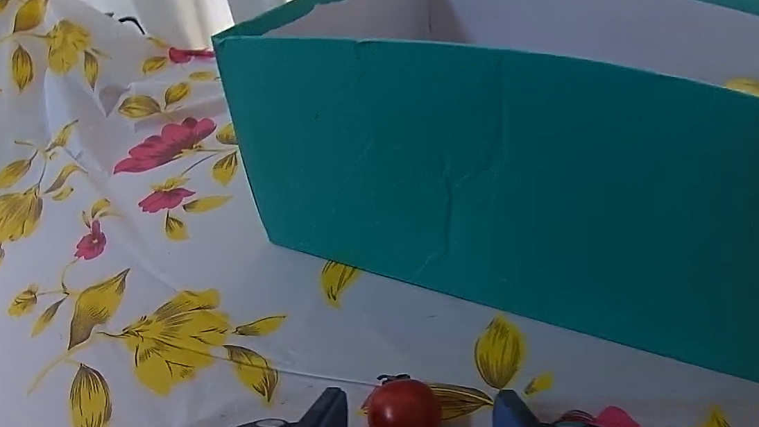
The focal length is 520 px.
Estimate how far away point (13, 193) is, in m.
0.318
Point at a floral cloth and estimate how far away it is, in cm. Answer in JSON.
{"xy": [57, 222], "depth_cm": 29.5}
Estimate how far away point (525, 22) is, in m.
0.315
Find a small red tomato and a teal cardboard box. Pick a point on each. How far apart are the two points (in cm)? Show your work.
Small red tomato: pixel (404, 410), depth ≈ 16.0 cm
Teal cardboard box: pixel (531, 137), depth ≈ 15.1 cm
Offset across the image ≈ 9.3 cm
Depth offset = 16.0 − 15.1 = 0.9 cm
Distance = √(offset across the image² + depth offset²) = √(9.3² + 0.9²) = 9.3 cm
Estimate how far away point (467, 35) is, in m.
0.341
